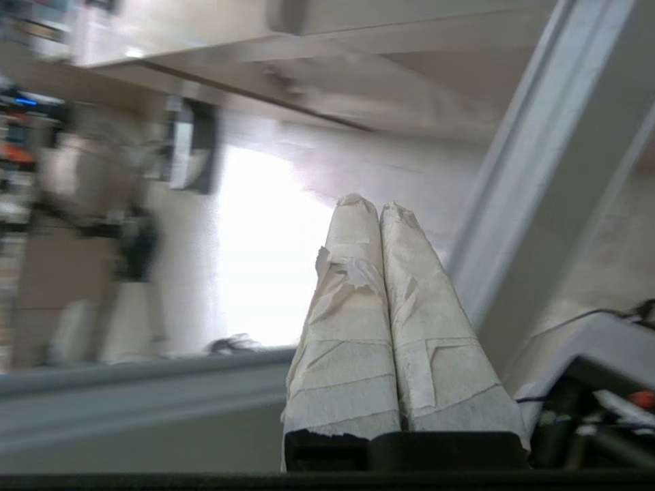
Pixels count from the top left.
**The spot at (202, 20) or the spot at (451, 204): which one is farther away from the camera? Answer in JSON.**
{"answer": "spot at (451, 204)"}

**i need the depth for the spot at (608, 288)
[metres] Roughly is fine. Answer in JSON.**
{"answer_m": 1.01}

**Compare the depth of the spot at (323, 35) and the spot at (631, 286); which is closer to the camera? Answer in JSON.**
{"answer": "spot at (323, 35)"}

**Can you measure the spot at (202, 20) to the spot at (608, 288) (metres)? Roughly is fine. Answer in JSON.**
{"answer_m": 1.01}

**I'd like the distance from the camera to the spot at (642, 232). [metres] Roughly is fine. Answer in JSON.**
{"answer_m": 0.97}

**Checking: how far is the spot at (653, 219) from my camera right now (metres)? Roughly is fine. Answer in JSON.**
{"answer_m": 0.95}

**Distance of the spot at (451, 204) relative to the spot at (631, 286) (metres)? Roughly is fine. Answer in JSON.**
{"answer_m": 0.54}

